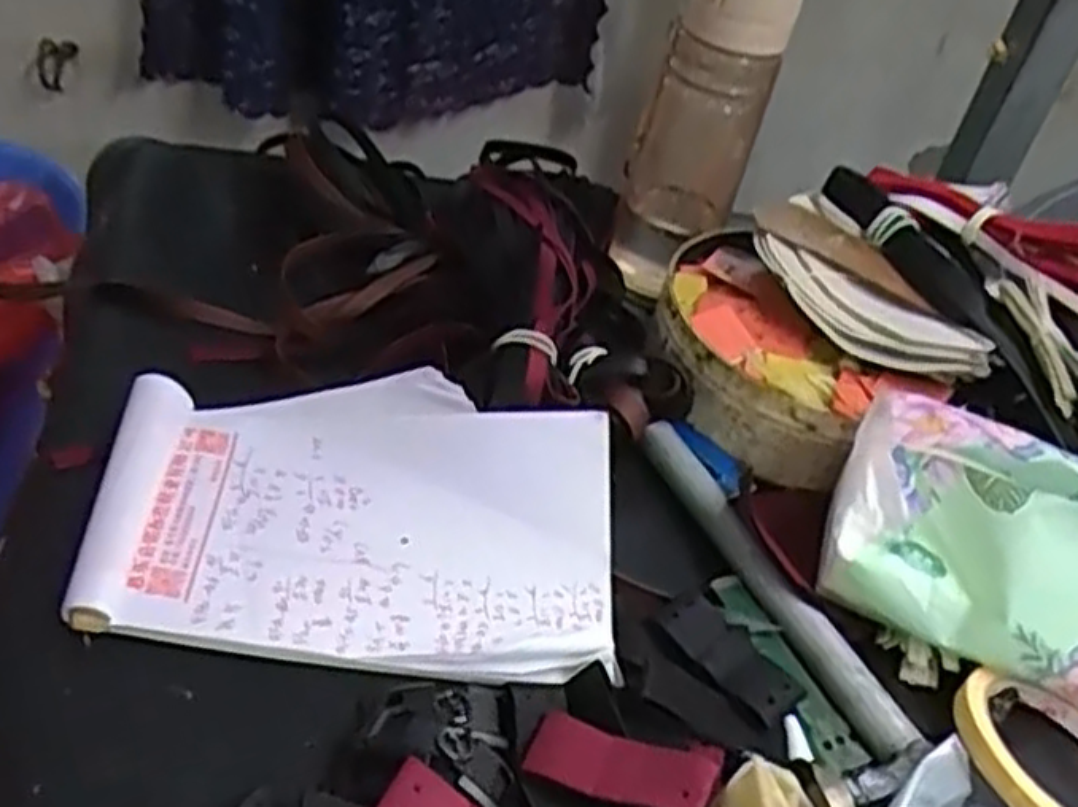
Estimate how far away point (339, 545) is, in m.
0.448
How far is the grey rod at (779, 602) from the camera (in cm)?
49.0
